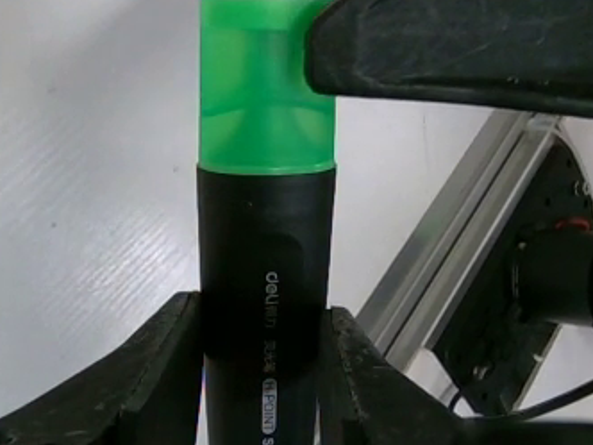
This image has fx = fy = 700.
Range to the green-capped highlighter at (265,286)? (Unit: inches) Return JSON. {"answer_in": 5.4}
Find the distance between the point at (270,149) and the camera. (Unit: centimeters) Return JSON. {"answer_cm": 13.0}
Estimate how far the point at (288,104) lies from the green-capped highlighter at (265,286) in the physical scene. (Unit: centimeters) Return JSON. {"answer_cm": 3.6}
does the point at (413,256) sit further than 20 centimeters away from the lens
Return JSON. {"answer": true}
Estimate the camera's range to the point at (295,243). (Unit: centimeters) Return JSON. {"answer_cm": 13.7}
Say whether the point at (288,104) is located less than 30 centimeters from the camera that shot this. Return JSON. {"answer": true}
